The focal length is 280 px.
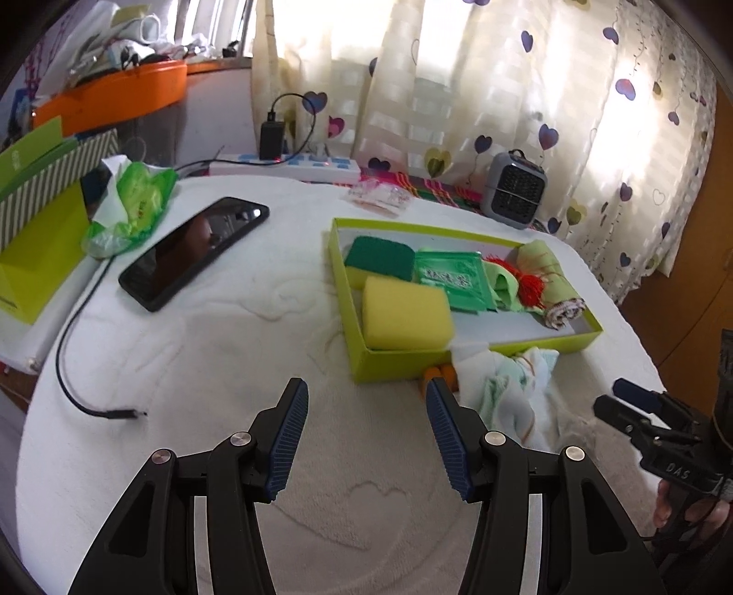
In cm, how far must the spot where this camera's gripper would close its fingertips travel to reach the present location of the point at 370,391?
5.0

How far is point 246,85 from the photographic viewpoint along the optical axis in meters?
0.361

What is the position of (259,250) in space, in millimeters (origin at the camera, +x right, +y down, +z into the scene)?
(-99, -57, 247)

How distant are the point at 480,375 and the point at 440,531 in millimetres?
94

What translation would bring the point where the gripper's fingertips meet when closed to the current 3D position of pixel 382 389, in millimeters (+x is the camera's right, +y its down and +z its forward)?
(11, 16, 50)

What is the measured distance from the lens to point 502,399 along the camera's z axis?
0.125 meters

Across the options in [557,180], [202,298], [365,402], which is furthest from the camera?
[557,180]

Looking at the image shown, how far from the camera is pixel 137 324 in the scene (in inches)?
6.53

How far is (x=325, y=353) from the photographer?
0.625 feet

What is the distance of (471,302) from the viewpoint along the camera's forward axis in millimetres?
227

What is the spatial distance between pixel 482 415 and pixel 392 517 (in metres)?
0.074

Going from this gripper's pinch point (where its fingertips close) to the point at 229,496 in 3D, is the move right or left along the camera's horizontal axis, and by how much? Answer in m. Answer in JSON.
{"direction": "left", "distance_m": 0.033}

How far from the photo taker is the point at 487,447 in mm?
70

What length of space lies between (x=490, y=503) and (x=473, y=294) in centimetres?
20.2

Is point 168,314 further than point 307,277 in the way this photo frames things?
No

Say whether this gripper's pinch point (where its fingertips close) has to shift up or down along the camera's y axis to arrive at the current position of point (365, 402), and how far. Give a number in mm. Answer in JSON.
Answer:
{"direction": "down", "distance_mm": 22}

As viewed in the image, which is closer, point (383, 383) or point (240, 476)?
point (240, 476)

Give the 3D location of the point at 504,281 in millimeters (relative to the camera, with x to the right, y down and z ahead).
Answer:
(131, -28, 242)

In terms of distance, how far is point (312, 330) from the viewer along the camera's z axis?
0.201 m

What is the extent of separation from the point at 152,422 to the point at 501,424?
19.6cm

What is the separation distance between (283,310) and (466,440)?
16.7cm

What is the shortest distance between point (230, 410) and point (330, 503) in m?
0.078

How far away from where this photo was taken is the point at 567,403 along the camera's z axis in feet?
0.648

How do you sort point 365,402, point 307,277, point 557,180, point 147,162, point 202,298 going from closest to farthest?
point 365,402
point 202,298
point 307,277
point 147,162
point 557,180

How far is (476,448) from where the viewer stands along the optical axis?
0.071 m

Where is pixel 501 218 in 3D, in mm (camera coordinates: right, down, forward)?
(252, -171, 459)
